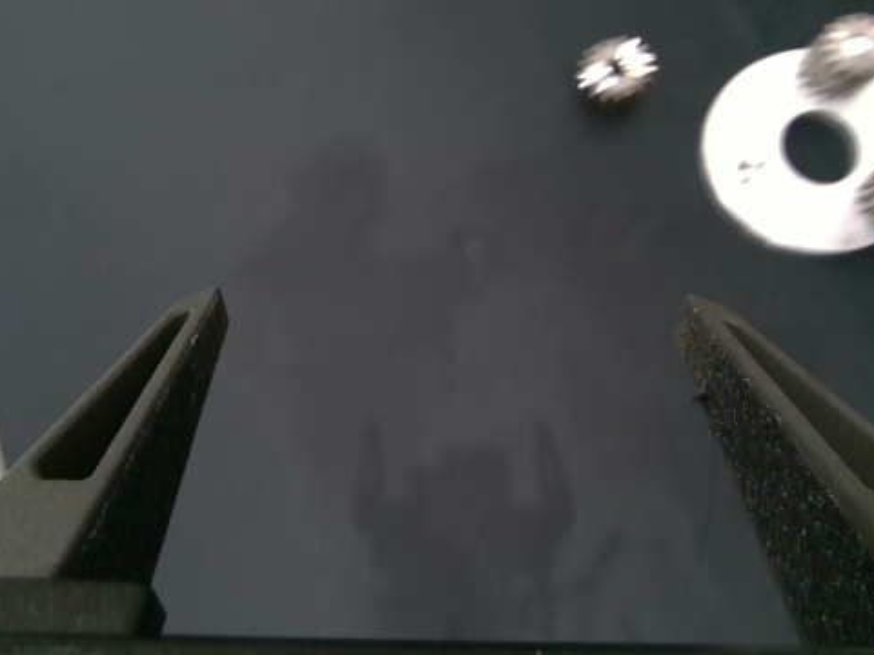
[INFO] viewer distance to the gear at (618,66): 37.2 cm
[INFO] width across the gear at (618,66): 4.7 cm
